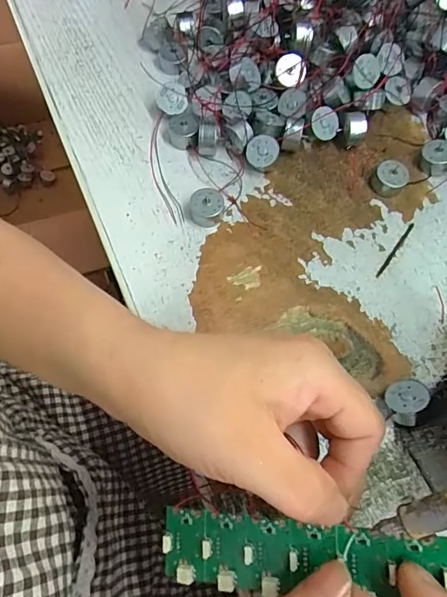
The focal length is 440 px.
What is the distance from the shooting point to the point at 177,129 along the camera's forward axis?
0.324 metres

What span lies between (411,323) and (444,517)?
15.0 cm

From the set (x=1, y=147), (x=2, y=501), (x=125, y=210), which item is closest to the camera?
(x=2, y=501)

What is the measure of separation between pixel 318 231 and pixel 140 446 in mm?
269

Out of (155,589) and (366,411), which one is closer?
(366,411)

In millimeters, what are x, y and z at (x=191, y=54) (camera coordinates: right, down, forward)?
(-26, -198, 355)

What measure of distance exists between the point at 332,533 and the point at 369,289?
16.0 cm

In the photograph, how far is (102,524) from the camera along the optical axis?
1.081 feet

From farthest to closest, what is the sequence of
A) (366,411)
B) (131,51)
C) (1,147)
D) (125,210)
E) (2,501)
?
1. (1,147)
2. (131,51)
3. (125,210)
4. (2,501)
5. (366,411)

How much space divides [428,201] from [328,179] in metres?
0.074

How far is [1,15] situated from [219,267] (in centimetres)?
63.4

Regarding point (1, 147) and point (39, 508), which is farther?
point (1, 147)

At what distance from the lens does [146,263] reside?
0.294m

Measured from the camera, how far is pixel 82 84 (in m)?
0.356

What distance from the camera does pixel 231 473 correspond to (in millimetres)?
160

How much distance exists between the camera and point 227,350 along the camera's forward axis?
0.171m

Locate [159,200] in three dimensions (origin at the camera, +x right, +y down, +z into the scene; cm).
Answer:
(-4.6, -7.0, 31.4)

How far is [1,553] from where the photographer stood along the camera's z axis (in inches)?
7.84

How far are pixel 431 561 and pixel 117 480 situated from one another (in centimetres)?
28.4

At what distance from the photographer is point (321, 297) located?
0.290 m

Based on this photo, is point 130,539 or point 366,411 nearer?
point 366,411

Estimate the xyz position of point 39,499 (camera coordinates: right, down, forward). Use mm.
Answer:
(-95, 104, 226)

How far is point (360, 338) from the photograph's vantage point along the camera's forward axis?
0.280 m
